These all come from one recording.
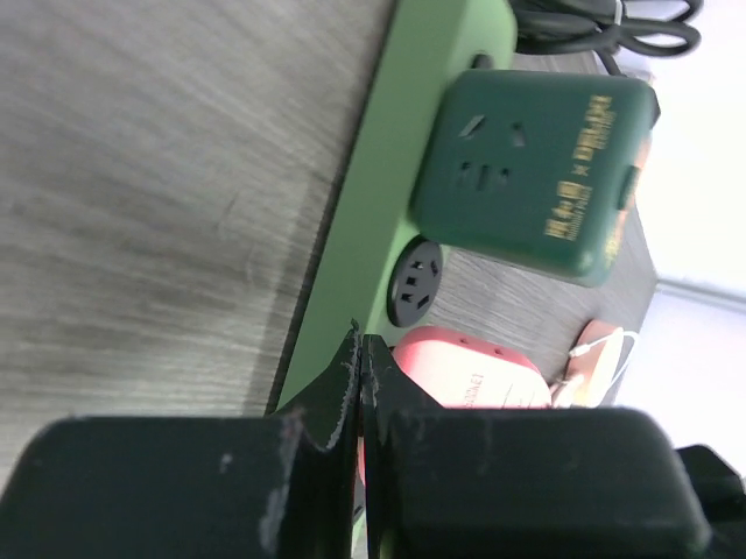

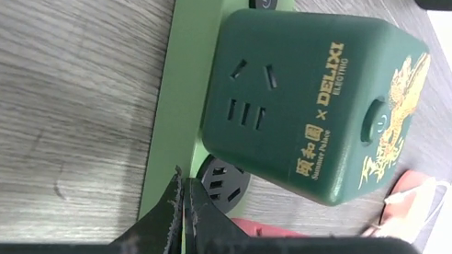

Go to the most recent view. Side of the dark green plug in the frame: right.
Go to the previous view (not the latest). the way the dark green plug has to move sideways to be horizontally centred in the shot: left.
